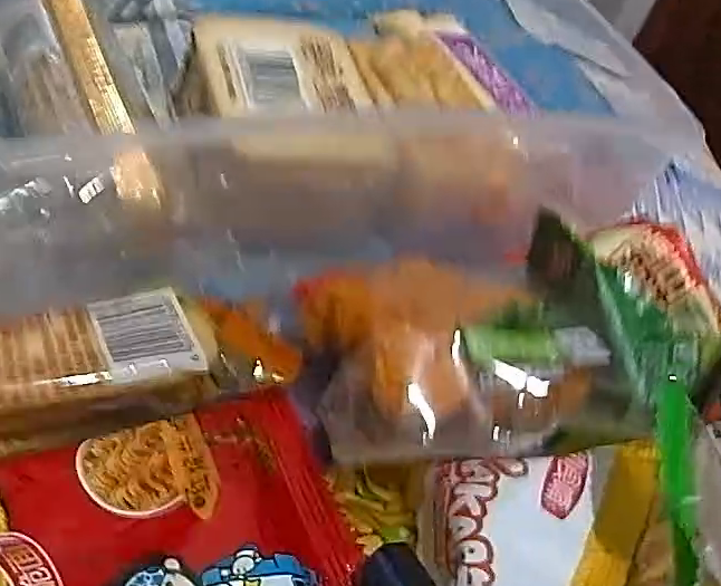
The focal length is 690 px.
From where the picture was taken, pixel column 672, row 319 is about eight inches away.
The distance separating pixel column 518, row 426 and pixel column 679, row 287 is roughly four inches.
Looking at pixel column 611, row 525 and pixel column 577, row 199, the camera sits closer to pixel column 611, row 525.
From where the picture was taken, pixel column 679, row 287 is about eight inches away.
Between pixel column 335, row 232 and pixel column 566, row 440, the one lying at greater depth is pixel column 335, row 232.
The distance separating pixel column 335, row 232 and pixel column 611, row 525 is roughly four inches.
